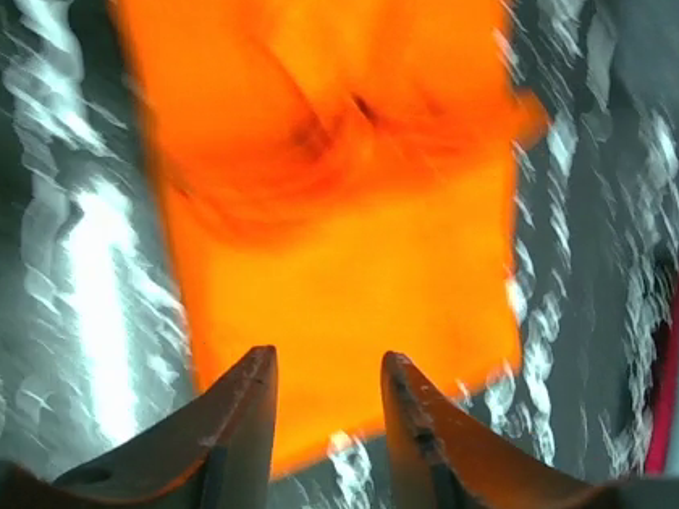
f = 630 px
Query: How far does the camera sit from pixel 199,412?
Result: 100 millimetres
Query: Pixel 309,215 and pixel 548,39: distance?
Result: 216 millimetres
Query: How far does the camera sit from pixel 251,57?
Result: 289 millimetres
Query: What depth does the camera see pixel 548,39 at?
Result: 409 millimetres
Query: Is pixel 152,270 more than 700 millimetres from where the picture was taken? Return a boolean.
Result: false
